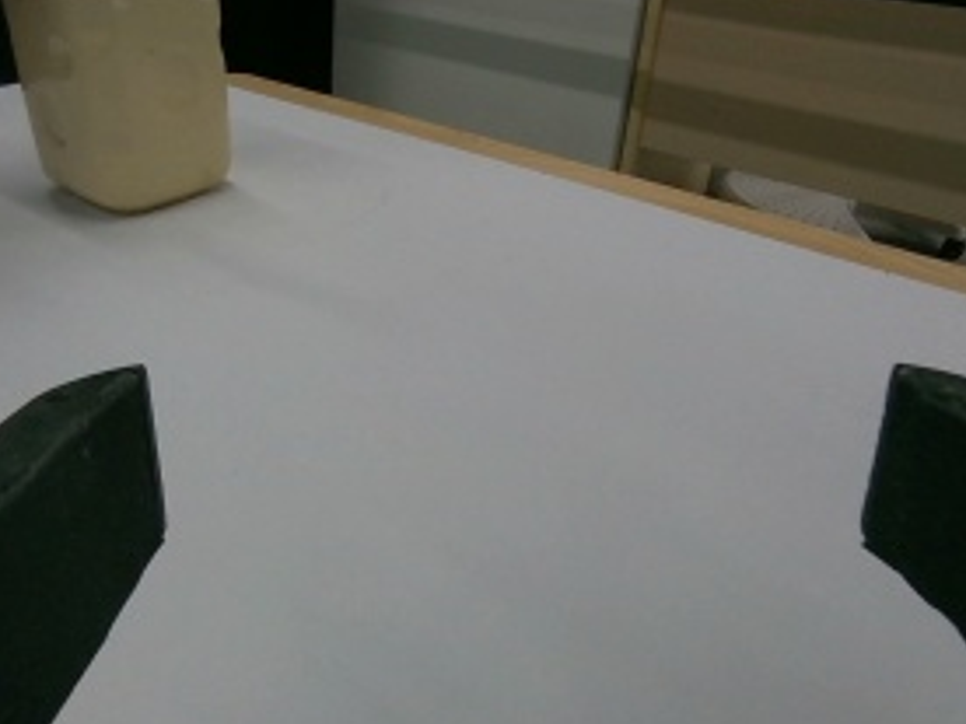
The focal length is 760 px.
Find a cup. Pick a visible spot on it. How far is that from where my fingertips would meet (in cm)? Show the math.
Where the fingertips would meet: pixel (506, 390), depth ≈ 11.2 cm
Cup: pixel (117, 22), depth ≈ 34.0 cm
Forward = object depth - fingertip depth = 34.0 - 11.2 = 22.8 cm
Right of the fingertips ≈ -15.7 cm
Down from the fingertips ≈ -15.2 cm
Straight-line distance = √(forward² + right² + down²) = √(22.8² + (-15.7)² + (-15.2)²) = 31.6 cm
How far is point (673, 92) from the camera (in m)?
1.47
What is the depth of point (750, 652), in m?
0.19
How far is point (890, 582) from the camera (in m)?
0.21
